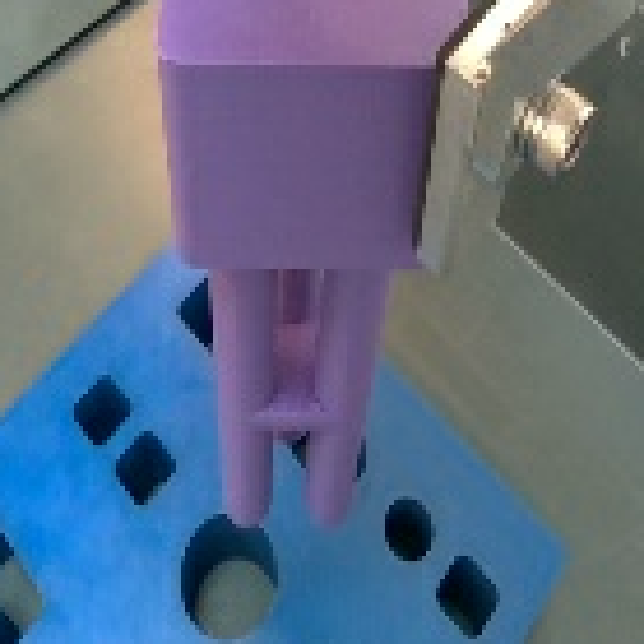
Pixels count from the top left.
range to pixel 511,229: 45.7 centimetres
closer to viewer pixel 141,400 vs pixel 322,48: pixel 322,48
nearest to cam (pixel 257,132|pixel 252,335): pixel 257,132
distance from camera to pixel 113,206: 45.8 centimetres
sensor-to-pixel 359,609 distance: 31.5 centimetres
est. distance pixel 511,229 to pixel 359,609: 22.2 centimetres
pixel 141,400–pixel 252,335 distance: 20.2 centimetres
